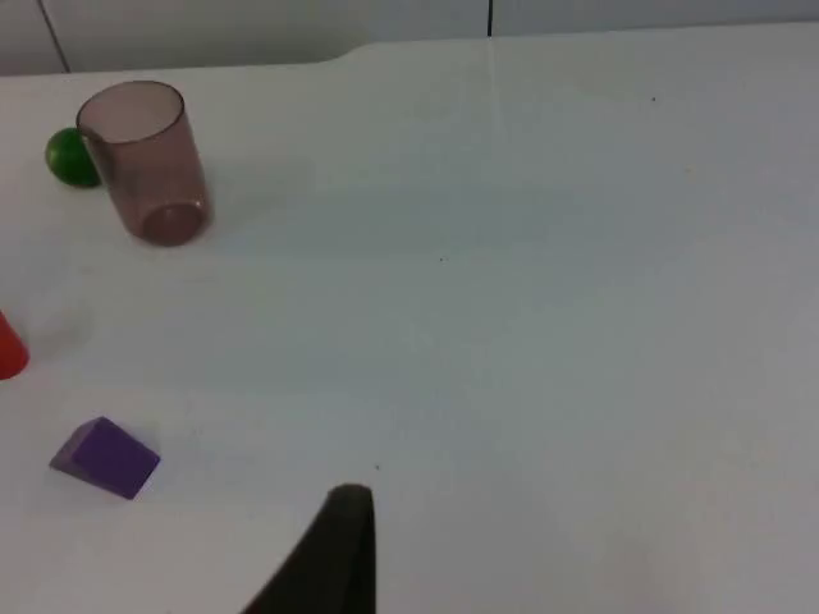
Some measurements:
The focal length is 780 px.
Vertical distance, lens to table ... 390 millimeters.
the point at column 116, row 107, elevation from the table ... 90 millimeters.
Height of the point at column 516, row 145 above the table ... 0 millimeters.
